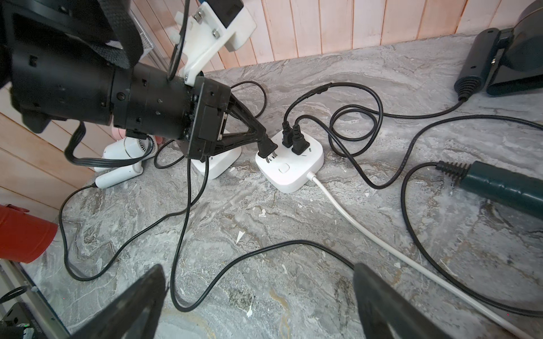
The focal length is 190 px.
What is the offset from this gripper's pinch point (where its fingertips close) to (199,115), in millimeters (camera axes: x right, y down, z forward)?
(-52, -91, 64)

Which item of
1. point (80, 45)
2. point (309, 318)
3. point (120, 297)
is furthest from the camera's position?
point (309, 318)

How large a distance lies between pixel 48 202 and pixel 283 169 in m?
0.723

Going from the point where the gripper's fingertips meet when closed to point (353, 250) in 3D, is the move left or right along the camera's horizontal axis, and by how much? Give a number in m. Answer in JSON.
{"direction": "right", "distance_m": 0.118}

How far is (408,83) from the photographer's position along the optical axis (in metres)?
0.358

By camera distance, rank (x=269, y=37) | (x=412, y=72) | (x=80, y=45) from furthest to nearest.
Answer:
(x=269, y=37), (x=412, y=72), (x=80, y=45)

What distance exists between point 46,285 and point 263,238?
0.478 metres

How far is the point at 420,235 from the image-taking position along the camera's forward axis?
0.225 meters

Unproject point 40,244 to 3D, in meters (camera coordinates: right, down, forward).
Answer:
(-0.525, 0.173, 0.451)

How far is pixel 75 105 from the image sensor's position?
139 millimetres

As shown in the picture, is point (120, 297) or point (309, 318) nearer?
point (120, 297)

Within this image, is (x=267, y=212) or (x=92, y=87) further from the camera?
(x=267, y=212)

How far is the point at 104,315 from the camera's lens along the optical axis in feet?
0.213

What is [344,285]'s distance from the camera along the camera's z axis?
0.224m

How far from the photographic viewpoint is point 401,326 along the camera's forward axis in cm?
6.4

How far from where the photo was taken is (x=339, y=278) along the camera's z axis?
0.753 ft

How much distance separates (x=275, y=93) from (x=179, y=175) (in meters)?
0.303

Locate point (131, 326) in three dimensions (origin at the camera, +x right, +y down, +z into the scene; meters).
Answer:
(-0.049, 0.057, 0.072)

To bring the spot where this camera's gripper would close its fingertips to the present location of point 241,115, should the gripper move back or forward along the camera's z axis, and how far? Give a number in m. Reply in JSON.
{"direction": "forward", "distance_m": 0.116}

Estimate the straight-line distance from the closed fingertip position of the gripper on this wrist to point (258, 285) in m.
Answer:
0.188

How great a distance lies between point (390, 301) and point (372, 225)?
0.207 metres

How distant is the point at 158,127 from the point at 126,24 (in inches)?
2.82

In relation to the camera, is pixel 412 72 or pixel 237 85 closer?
pixel 412 72

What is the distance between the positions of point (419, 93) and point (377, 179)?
0.614 ft

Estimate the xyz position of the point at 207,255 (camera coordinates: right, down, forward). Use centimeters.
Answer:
(-8.6, 13.3, 30.5)

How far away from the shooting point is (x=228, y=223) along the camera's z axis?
0.326 meters

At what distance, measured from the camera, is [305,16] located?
49.9 centimetres
